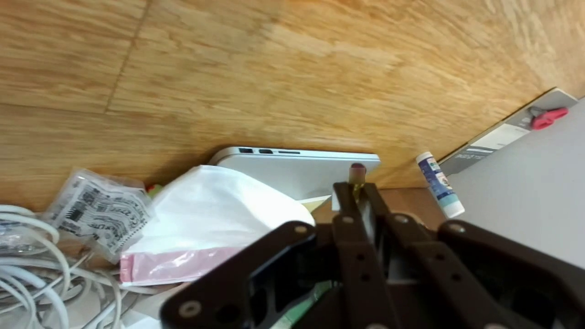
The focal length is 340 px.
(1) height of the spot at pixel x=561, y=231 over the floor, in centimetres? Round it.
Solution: 16 centimeters.
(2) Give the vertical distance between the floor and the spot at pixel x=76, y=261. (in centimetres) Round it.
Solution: 3 centimeters.
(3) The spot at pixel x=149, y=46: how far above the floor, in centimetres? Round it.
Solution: 0 centimeters.
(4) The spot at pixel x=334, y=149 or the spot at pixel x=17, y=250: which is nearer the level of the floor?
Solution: The spot at pixel x=334, y=149.
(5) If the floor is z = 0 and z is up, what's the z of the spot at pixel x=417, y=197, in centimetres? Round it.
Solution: 2 centimeters.
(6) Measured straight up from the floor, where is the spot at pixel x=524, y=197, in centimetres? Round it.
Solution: 9 centimeters.
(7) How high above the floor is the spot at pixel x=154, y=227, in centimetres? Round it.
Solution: 3 centimeters.
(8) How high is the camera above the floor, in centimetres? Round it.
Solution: 14 centimeters.
